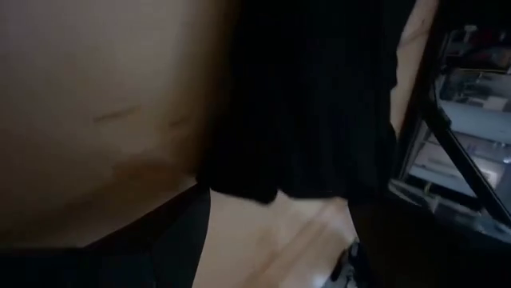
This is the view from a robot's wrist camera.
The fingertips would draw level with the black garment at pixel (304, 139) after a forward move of 1.5 cm.
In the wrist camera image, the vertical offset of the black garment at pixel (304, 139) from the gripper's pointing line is 1.8 cm up.
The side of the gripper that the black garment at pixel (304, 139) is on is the right.
